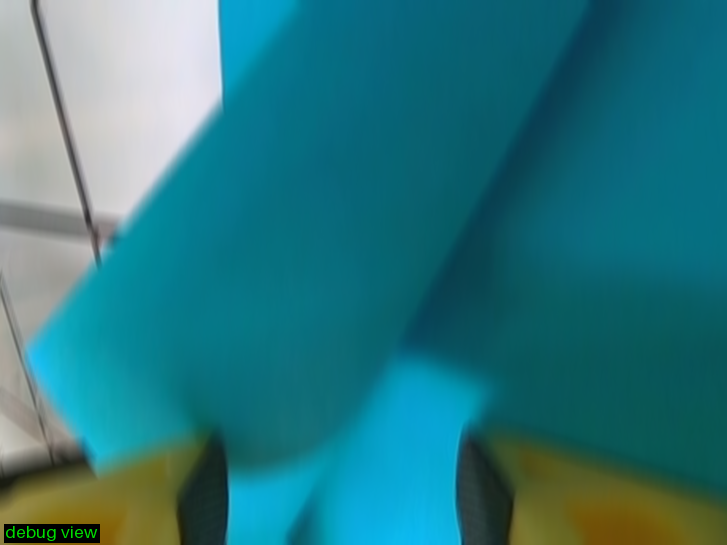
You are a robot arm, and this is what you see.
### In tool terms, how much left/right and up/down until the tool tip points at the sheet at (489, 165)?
Before approaching the sheet at (489, 165), the arm must first move 0.018 meters to the right and 0.046 meters up.

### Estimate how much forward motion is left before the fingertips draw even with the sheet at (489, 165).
Only counting the approach direction, the sheet at (489, 165) is forward of the fingertip plane by 0.005 meters.

